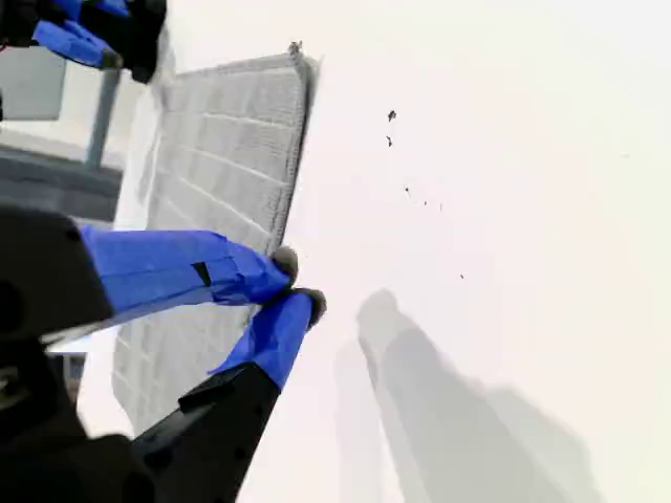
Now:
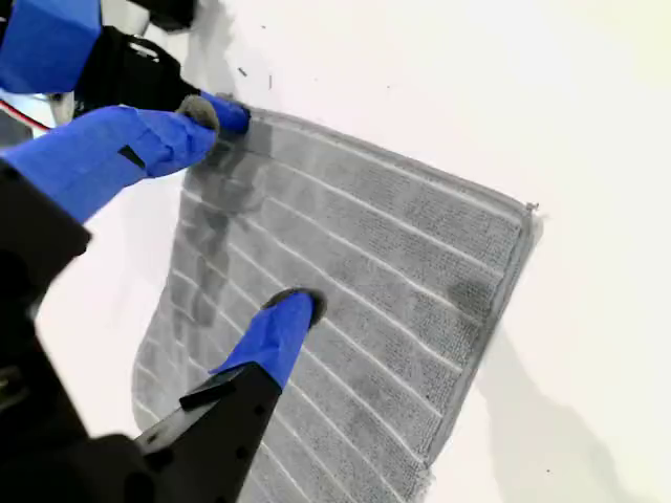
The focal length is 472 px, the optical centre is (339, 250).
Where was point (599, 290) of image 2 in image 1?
[327, 70]
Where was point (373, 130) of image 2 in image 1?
[222, 59]
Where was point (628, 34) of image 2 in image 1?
out of view
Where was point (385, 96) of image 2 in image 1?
[226, 29]
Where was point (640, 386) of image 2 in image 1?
[351, 126]
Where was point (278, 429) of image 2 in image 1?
[175, 349]
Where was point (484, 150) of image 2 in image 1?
[272, 21]
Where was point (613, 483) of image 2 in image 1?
[344, 225]
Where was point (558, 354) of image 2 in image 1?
[310, 142]
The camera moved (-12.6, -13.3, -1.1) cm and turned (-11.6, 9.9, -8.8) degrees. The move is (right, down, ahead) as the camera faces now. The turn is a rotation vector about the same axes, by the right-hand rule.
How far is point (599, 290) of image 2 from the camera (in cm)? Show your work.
Match in image 1: (327, 70)
Lens distortion: small
With the camera's turn undone = (327, 70) rotated by (11.6, -9.9, 8.8) degrees = (278, -61)
Parallax in y = -61 − 290 = -351 px
Pixels from centre = -61 − 250 = -311 px
Depth = (focal length × move down − pixels from centre × move ahead) ÷ parallax = (472 × (-13.3) − (-311) × (-1.1)) ÷ (-351) = (-6277.6 − 342.1) ÷ (-351) = -6619.7 ÷ (-351) = 18.9 cm
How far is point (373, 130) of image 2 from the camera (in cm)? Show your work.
Match in image 1: (222, 59)
Lens distortion: small
With the camera's turn undone = (222, 59) rotated by (11.6, -9.9, 8.8) degrees = (156, -107)
Parallax in y = -107 − 130 = -237 px
Pixels from centre = -107 − 250 = -357 px
Depth = (focal length × move down − pixels from centre × move ahead) ÷ parallax = (472 × (-13.3) − (-357) × (-1.1)) ÷ (-237) = (-6277.6 − 392.7) ÷ (-237) = -6670.3 ÷ (-237) = 28.1 cm
